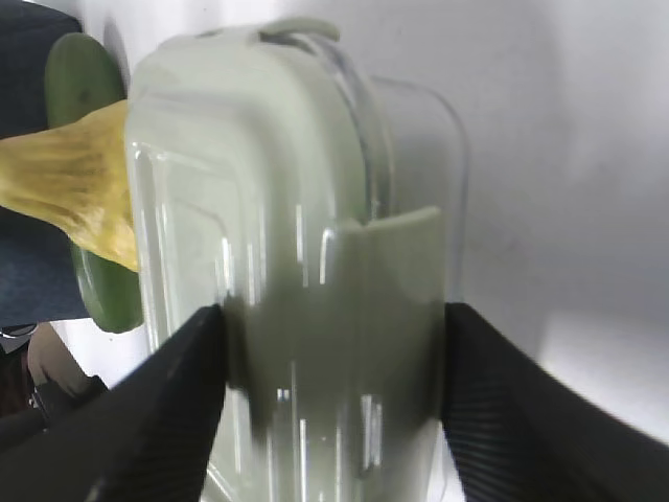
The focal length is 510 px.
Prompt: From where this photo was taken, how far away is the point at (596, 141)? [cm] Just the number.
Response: 11

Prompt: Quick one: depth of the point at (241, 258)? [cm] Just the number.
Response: 10

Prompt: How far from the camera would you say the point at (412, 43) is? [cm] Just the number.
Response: 14

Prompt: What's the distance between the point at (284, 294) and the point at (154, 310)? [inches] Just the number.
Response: 3

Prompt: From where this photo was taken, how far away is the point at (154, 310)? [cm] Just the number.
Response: 15

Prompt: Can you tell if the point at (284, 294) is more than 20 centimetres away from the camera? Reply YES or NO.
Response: NO

